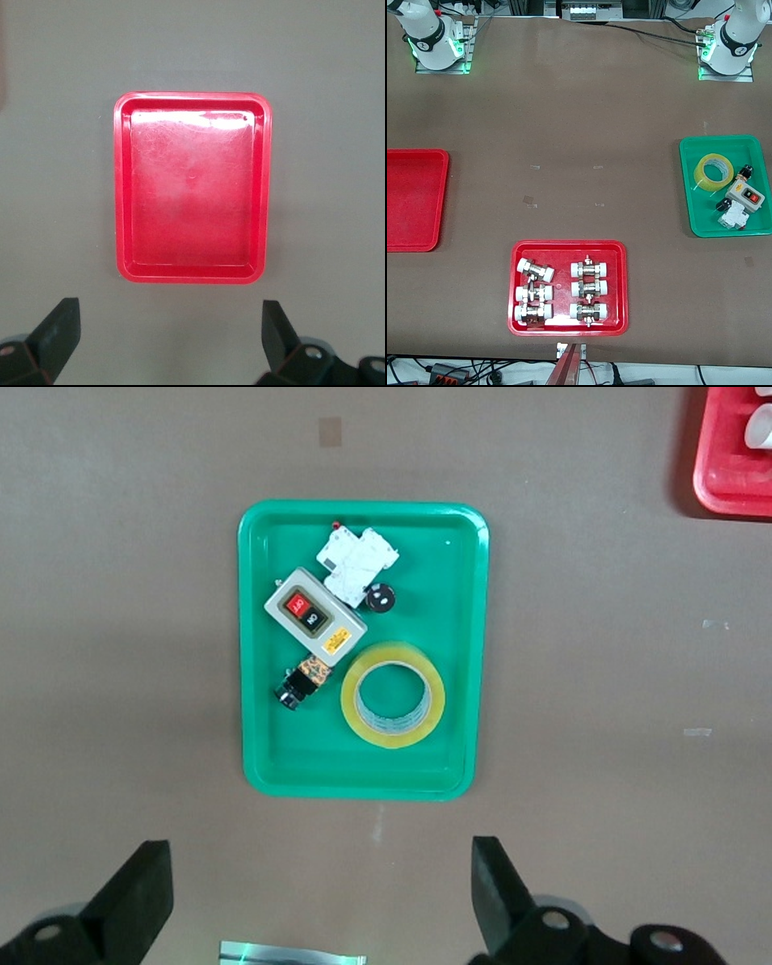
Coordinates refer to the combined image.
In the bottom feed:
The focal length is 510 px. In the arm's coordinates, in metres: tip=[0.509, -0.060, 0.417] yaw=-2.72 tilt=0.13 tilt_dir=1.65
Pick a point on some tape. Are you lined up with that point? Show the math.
Tape: at (391, 698)
Where the gripper would land: (363, 633)
Offset right in the picture ~ 0.032 m
Offset up in the picture ~ -0.077 m
Picture right, in the arm's axes = (cos(yaw), sin(yaw)) = (cos(-2.72), sin(-2.72)) = (-0.912, -0.409)
Picture up, in the arm's axes = (-sin(yaw), cos(yaw)) = (0.409, -0.912)
Move = offset right * picture right + offset up * picture up = 0.032 * (-0.912, -0.409) + (-0.077) * (0.409, -0.912) = (-0.061, 0.057) m
Goal = tip + move = (0.509, -0.060) + (-0.061, 0.057) = (0.448, -0.003) m
Distance to move = sqrt((-0.061)**2 + 0.057**2) = 0.083 m
Lined up (within 0.02 m)? 0.083 >= 0.02, so no
